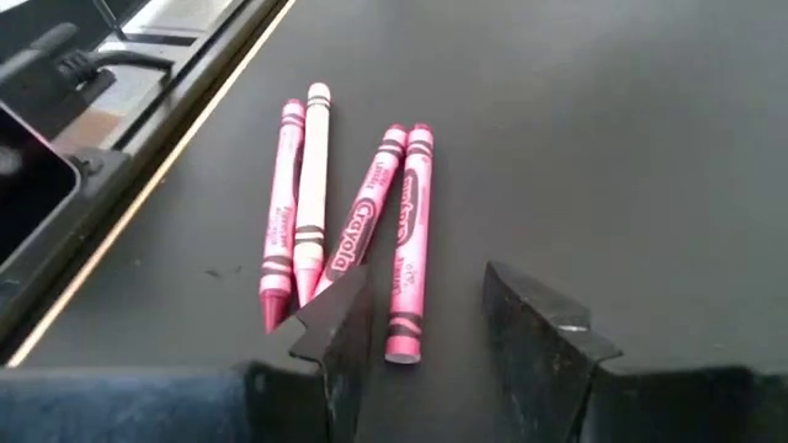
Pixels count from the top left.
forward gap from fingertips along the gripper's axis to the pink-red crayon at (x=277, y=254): 0.009 meters
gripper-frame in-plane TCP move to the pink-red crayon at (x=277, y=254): 0.044 meters left, then 0.006 meters up
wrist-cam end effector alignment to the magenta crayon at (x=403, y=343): 0.008 meters left, then 0.006 meters down
